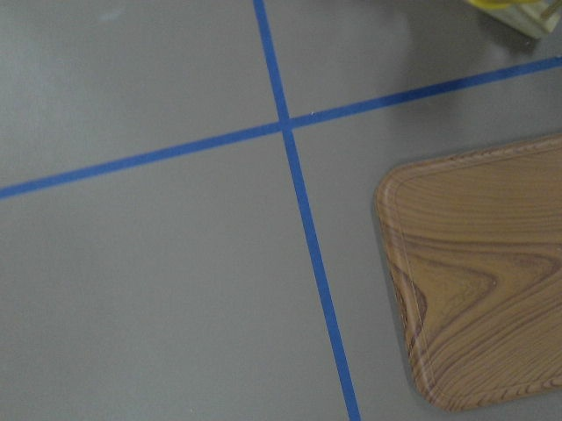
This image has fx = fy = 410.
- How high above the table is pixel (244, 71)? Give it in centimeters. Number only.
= 0.0
